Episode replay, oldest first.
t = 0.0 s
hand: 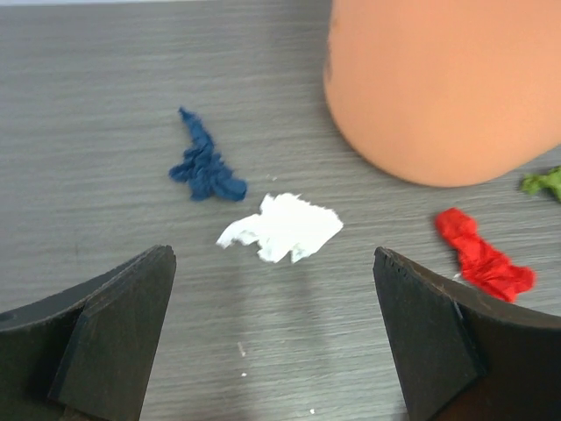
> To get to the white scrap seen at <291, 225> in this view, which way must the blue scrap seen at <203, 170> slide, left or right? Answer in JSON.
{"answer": "right"}
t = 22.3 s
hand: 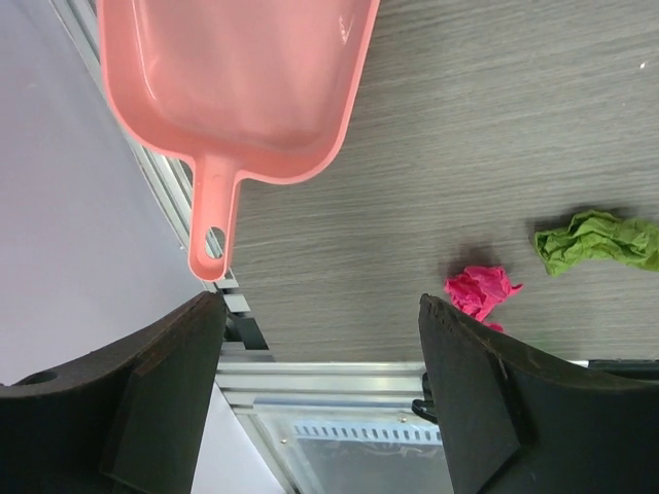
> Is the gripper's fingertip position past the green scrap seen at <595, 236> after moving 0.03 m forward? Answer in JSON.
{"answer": false}
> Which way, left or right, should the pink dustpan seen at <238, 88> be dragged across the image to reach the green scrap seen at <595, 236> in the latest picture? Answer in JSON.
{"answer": "right"}
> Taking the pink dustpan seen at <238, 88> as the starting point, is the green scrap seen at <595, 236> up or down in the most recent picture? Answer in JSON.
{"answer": "down"}
